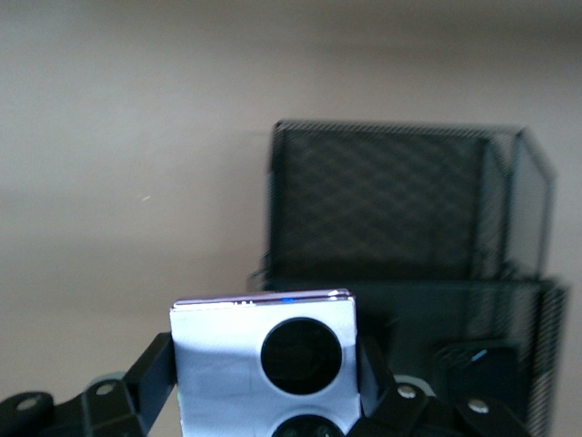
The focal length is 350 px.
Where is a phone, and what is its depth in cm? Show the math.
Position in the image: (265, 360)
Opposite edges: (177, 370), (356, 362)
Apparent size = √((356 - 177)² + (370 - 362)²) = 179 px
Physical size ≈ 7.4 cm
Distance from the camera = focal length × physical size / apparent size = 350 × 7.4 / 179 = 14.5 cm
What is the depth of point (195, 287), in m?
0.441
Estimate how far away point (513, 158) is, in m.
0.350
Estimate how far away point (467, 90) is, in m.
0.406
